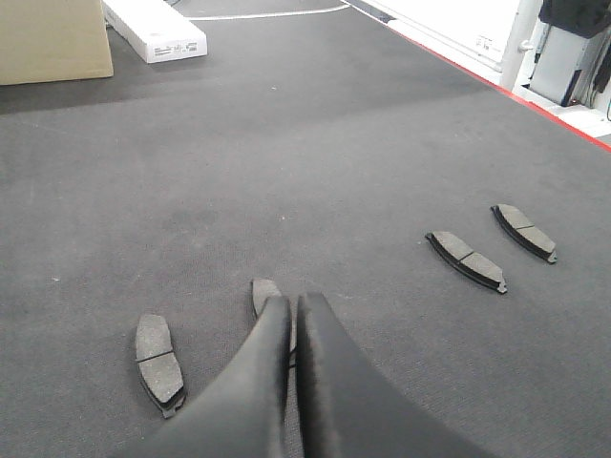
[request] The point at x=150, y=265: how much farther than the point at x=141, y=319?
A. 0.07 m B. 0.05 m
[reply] A
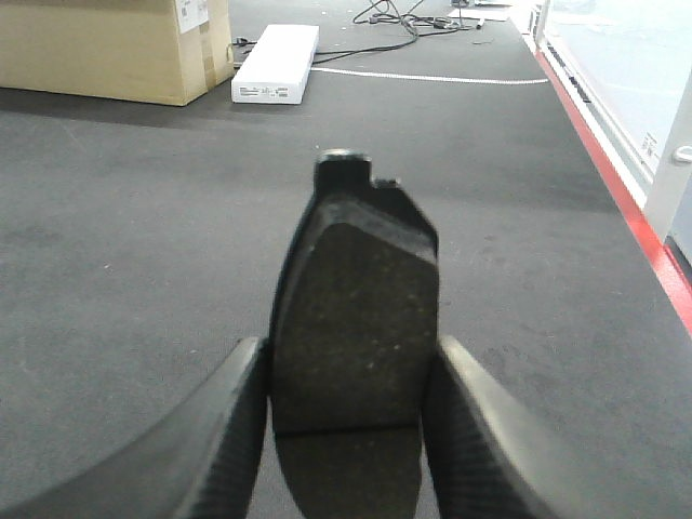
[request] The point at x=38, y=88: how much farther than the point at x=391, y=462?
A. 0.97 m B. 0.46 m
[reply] A
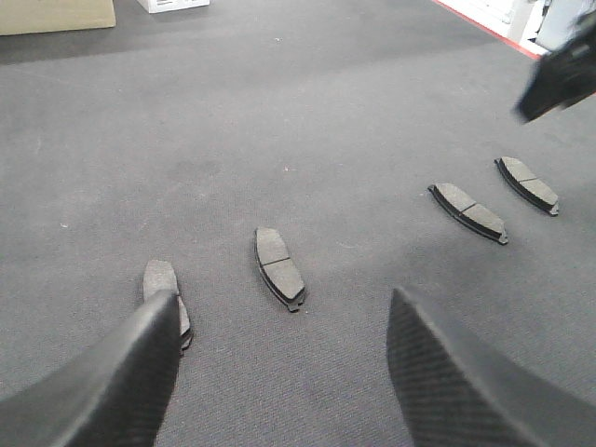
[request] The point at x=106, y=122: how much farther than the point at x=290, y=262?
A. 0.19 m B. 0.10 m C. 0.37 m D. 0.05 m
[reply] A
